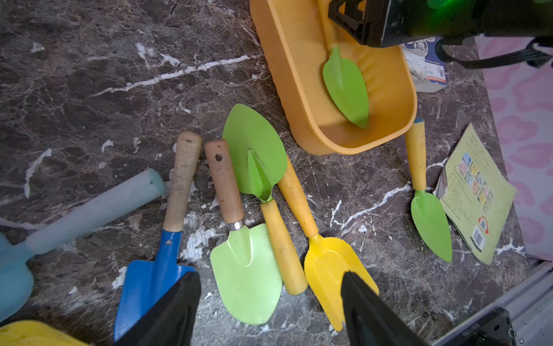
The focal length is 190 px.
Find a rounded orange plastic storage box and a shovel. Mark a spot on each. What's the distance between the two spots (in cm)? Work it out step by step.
Rounded orange plastic storage box: at (287, 20), depth ≈ 26.6 cm
Shovel: at (248, 278), depth ≈ 21.3 cm
Offset in the image plane ≈ 30.7 cm
Depth offset = 26.6 - 21.3 = 5.3 cm
Straight-line distance = √(offset in the image plane² + depth offset²) = √(30.7² + 5.3²) = 31.2 cm
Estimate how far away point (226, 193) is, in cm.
19.4
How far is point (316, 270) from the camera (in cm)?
24.0
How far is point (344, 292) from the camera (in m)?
0.096
